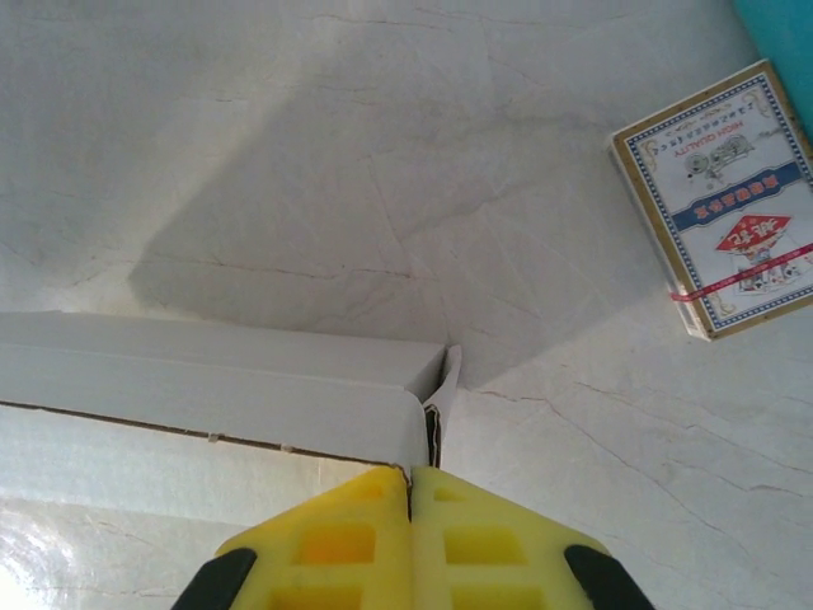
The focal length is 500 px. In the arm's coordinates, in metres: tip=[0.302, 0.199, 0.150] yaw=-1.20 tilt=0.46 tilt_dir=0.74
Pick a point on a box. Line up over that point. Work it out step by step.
Box: pixel (715, 168)
Going straight down, the gripper lands at: (460, 374)
Error right in the image ≈ 0.097 m
Error up in the image ≈ 0.083 m
Image right, in the arm's axes = (cos(yaw), sin(yaw)) = (cos(-1.20), sin(-1.20)) = (0.362, -0.932)
Image up, in the arm's axes = (-sin(yaw), cos(yaw)) = (0.932, 0.362)
Move = error right × image right + error up × image up = 0.097 × (0.362, -0.932) + 0.083 × (0.932, 0.362) = (0.112, -0.060) m
Goal = tip + move = (0.302, 0.199) + (0.112, -0.060) = (0.414, 0.139) m
Distance to move = √(0.112² + (-0.060)²) = 0.127 m
Already lined up (within 0.02 m)? 0.127 ≥ 0.02, so no
